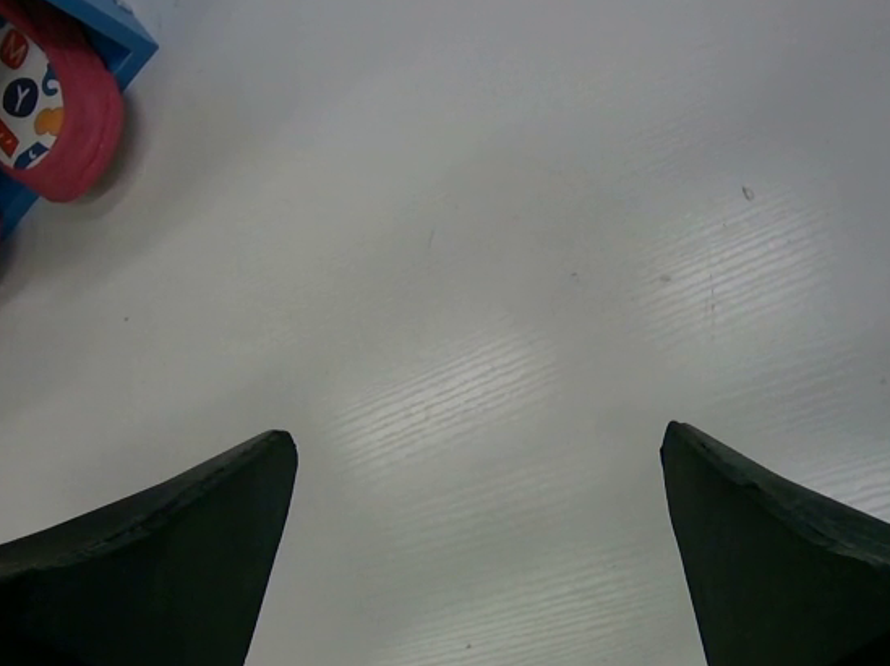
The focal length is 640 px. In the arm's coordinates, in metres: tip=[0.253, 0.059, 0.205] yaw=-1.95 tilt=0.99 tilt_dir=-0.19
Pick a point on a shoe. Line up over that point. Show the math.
Shoe: pixel (51, 107)
Going straight down, the gripper lands at: (594, 426)
Error right in the image ≈ -0.292 m
Error up in the image ≈ 0.184 m
Image right, in the arm's axes = (cos(yaw), sin(yaw)) = (cos(-1.95), sin(-1.95)) = (-0.370, -0.929)
Image up, in the arm's axes = (-sin(yaw), cos(yaw)) = (0.929, -0.370)
Move = error right × image right + error up × image up = -0.292 × (-0.370, -0.929) + 0.184 × (0.929, -0.370) = (0.279, 0.203) m
New position = tip + move = (0.253, 0.059) + (0.279, 0.203) = (0.532, 0.262) m
Distance to move = √(0.279² + 0.203²) = 0.345 m
Lined up before the move (within 0.02 m)? 0.345 ≥ 0.02, so no
